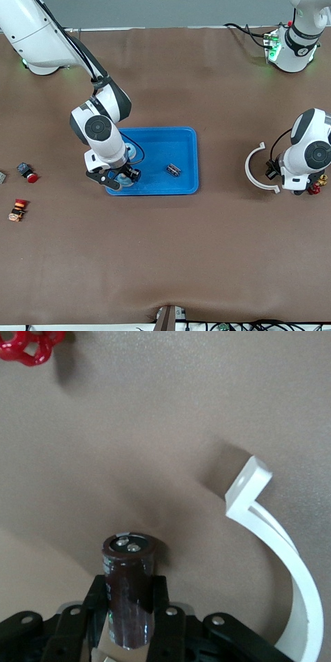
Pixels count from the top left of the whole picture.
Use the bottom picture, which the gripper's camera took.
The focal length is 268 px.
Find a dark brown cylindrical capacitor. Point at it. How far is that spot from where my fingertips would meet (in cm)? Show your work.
Where the fingertips would meet: pixel (129, 600), depth ≈ 16.4 cm
Dark brown cylindrical capacitor: pixel (130, 586), depth ≈ 13.8 cm
Forward = object depth - fingertip depth = 13.8 - 16.4 = -2.6 cm
Right of the fingertips ≈ 0.2 cm
Down from the fingertips ≈ -1.7 cm
Total distance = sqrt(forward^2 + right^2 + down^2) = sqrt((-2.6)^2 + 0.2^2 + (-1.7)^2) = 3.1 cm
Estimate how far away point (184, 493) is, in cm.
14.7
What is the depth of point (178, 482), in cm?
14.6
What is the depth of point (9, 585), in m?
0.198
